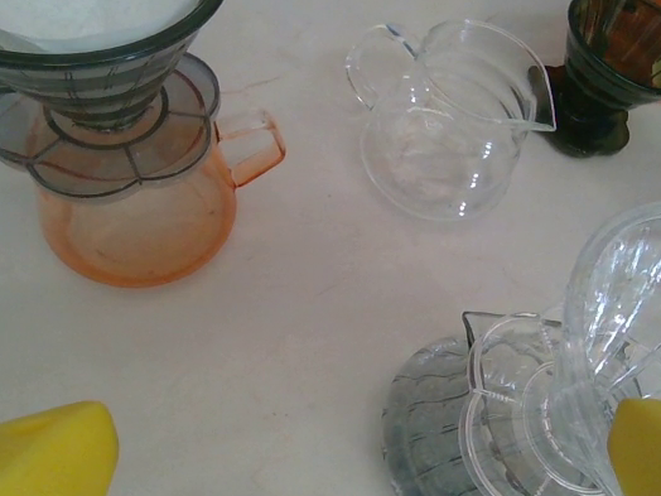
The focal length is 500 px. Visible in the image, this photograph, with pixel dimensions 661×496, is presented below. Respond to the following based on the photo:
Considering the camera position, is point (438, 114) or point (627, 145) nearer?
point (438, 114)

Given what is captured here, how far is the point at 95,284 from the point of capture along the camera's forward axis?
10.80 inches

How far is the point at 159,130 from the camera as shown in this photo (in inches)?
8.67

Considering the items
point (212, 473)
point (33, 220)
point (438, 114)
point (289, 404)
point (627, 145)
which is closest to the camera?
point (212, 473)

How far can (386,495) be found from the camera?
251mm

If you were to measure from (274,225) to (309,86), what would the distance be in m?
0.121

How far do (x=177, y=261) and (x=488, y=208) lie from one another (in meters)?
0.210

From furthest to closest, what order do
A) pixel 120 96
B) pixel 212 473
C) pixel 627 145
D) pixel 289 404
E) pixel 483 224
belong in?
pixel 627 145
pixel 483 224
pixel 289 404
pixel 212 473
pixel 120 96

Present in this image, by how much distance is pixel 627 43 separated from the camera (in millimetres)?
368

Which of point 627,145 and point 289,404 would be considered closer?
point 289,404

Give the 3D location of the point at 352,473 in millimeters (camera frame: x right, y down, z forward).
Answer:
(11, 115, 254)

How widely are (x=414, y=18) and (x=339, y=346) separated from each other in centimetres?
29.8

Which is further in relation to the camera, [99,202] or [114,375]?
[114,375]

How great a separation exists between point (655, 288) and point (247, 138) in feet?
0.838

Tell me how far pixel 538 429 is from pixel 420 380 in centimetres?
7.3

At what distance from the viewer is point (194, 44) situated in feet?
1.196

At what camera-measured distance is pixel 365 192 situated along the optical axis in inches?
13.09

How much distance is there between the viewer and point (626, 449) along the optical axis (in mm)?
88

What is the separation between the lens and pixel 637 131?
411 mm

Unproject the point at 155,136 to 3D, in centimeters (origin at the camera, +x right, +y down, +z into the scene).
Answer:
(-7.6, -4.8, 21.8)

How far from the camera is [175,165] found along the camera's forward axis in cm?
21.5

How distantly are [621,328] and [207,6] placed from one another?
0.172 m

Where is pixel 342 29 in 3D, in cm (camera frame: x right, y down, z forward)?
(1.0, -17.8, 40.0)
